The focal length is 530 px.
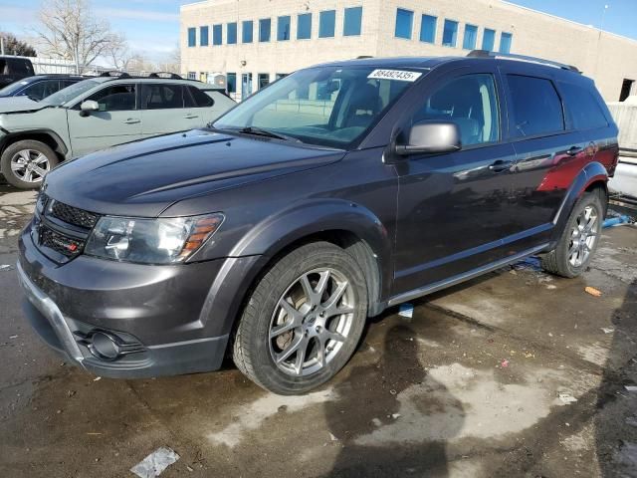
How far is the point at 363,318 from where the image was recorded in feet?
10.5

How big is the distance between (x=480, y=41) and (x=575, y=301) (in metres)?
41.3

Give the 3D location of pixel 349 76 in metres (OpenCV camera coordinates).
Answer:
(0.22, -1.15, 3.75)

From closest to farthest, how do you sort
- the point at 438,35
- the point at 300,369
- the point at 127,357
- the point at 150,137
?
the point at 127,357
the point at 300,369
the point at 150,137
the point at 438,35

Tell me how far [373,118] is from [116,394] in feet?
7.12

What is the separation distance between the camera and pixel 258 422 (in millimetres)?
2754

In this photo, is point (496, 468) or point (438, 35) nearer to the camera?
point (496, 468)

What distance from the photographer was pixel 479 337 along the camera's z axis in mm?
3832

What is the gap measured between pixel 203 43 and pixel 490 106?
5019 centimetres

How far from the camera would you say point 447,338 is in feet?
12.4

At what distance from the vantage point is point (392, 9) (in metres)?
34.5

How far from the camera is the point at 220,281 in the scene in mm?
2432

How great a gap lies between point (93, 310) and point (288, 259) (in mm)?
935

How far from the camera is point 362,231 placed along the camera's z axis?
9.70ft

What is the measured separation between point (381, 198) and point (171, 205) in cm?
122

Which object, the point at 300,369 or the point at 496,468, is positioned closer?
the point at 496,468

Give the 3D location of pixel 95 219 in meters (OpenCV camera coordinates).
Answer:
(-1.04, -0.09, 2.47)

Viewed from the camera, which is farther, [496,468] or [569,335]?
[569,335]

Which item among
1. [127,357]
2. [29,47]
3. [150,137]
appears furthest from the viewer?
[29,47]

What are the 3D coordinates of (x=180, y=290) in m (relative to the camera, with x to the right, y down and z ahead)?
(-0.61, 0.23, 2.36)

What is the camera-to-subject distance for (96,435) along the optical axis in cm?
260

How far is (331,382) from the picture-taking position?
10.4 feet

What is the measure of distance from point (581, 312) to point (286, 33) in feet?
132
